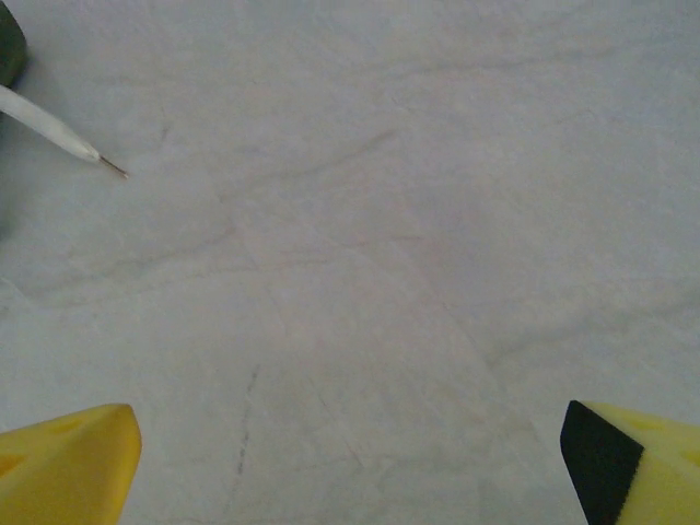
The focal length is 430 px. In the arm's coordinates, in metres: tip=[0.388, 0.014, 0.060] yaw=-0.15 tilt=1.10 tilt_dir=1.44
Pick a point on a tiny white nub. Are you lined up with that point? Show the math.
Tiny white nub: pixel (33, 112)
Going straight down, the gripper lands at: (358, 472)
Offset right in the image ≈ -0.164 m
Offset up in the image ≈ 0.167 m
Image right, in the arm's axes = (cos(yaw), sin(yaw)) = (cos(-0.15), sin(-0.15)) = (0.989, -0.149)
Image up, in the arm's axes = (-sin(yaw), cos(yaw)) = (0.149, 0.989)
Move = offset right × image right + offset up × image up = -0.164 × (0.989, -0.149) + 0.167 × (0.149, 0.989) = (-0.137, 0.190) m
Goal = tip + move = (0.388, 0.014) + (-0.137, 0.190) = (0.251, 0.204) m
Length of the move = √((-0.137)² + 0.190²) = 0.234 m
Lined up (within 0.02 m)? 0.234 ≥ 0.02, so no
